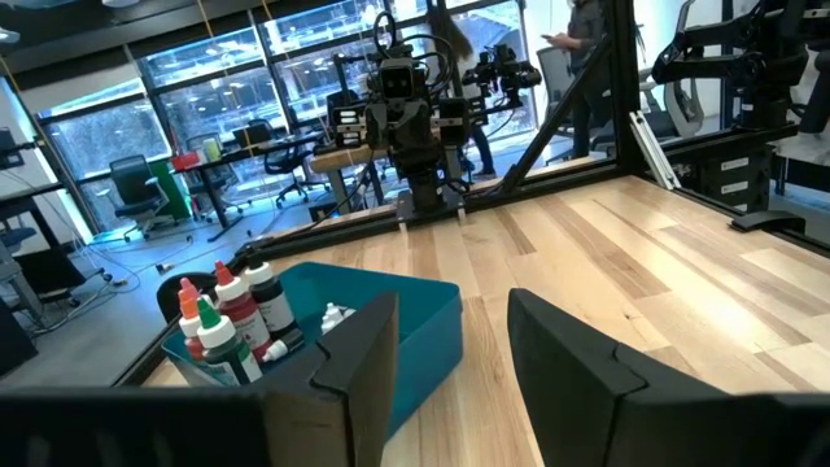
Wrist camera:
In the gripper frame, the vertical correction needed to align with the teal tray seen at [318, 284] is 18.0 centimetres down.
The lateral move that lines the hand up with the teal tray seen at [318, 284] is 13.6 centimetres to the left.
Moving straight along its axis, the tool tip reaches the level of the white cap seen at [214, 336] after 19.9 centimetres.
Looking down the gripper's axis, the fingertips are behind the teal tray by 37.8 centimetres.
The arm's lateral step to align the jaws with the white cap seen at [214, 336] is 17.9 centimetres to the left.
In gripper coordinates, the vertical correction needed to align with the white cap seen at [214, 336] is 14.0 centimetres down.
